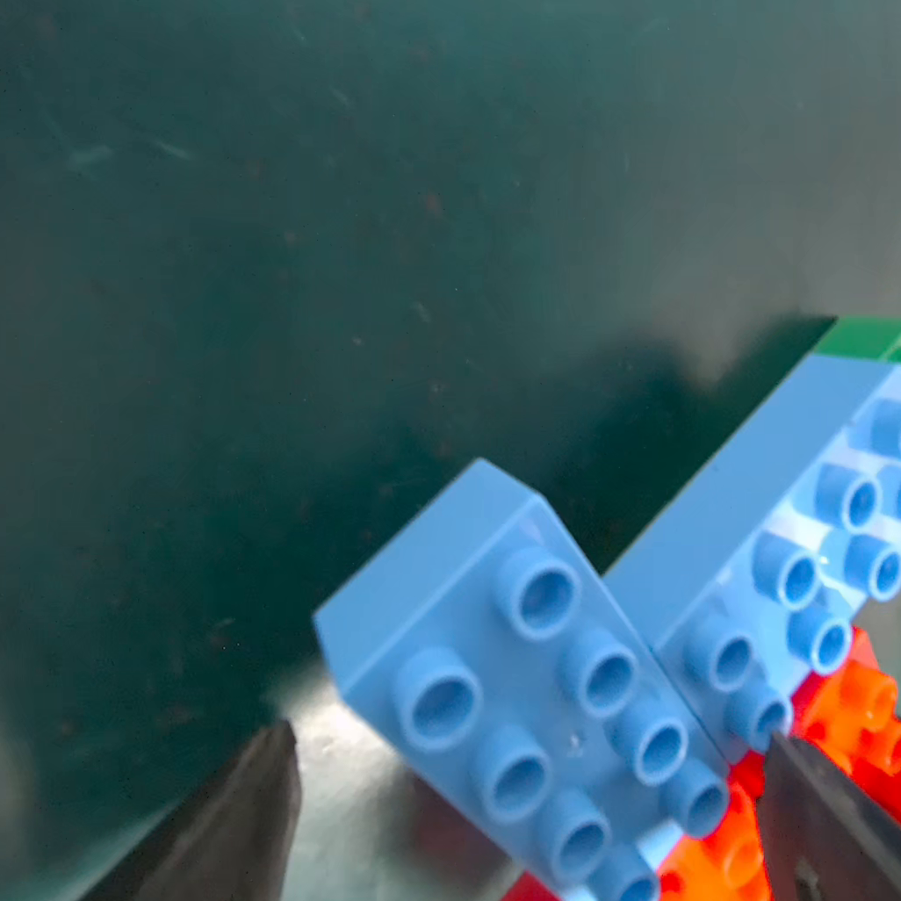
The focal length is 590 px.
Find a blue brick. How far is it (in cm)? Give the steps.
Position in the image: (484, 650)
Edges: (447, 798), (627, 621)
Span in the image = sqrt((627 - 447)**2 + (798 - 621)**2) = 252 px
Real span ~ 3.2 cm
Depth = focal length * real span / span in the image = 590 * 3.2 / 252 = 7.5 cm
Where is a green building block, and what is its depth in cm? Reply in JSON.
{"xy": [859, 335], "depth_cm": 13.3}
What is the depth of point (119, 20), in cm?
7.5
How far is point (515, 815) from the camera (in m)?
0.076
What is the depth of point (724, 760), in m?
0.098
